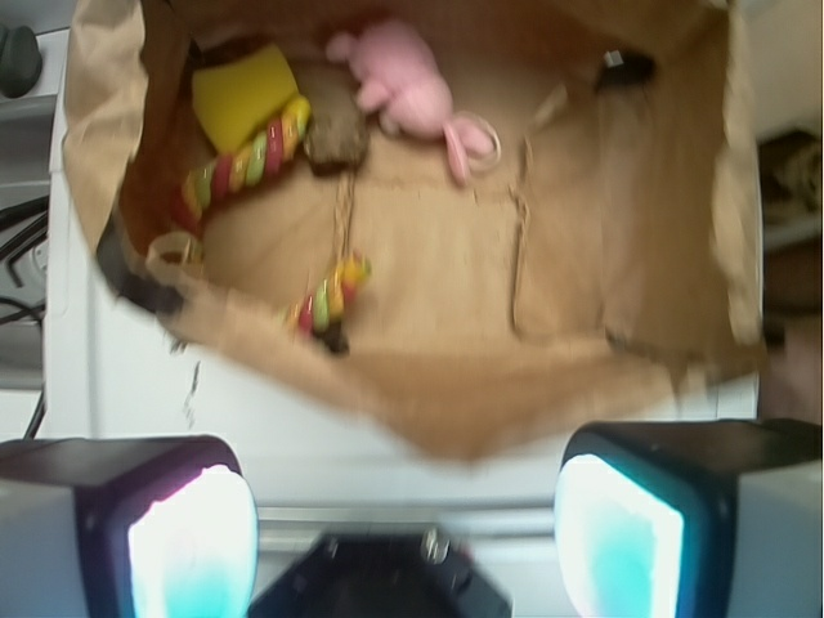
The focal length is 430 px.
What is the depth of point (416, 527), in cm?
25.4
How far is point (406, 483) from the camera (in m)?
0.253
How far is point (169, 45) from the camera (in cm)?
19.4
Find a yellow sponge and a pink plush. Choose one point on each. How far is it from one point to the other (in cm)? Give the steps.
Yellow sponge: at (236, 95), depth ≈ 21.2 cm
Pink plush: at (393, 65), depth ≈ 21.5 cm
Gap in the image plane ≈ 8.2 cm
Depth gap = 21.5 − 21.2 = 0.3 cm
Distance = √(gap in the image plane² + depth gap²) = √(8.2² + 0.3²) = 8.2 cm
